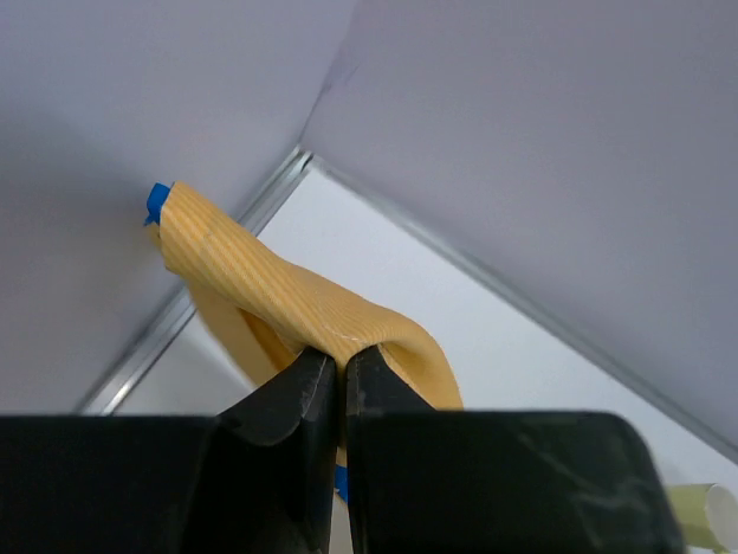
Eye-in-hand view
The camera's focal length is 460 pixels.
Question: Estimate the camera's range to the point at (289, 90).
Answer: 19.9 inches or so.

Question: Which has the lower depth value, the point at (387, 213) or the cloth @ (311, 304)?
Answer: The cloth @ (311, 304) is the nearer one.

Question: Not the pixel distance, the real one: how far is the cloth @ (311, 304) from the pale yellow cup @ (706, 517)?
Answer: Roughly 28.9 inches.

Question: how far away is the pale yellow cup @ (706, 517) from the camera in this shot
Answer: Looks like 23.7 inches.

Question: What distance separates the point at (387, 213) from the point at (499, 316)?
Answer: I get 9.7 inches.

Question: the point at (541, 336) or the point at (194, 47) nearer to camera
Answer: The point at (194, 47) is nearer the lens.

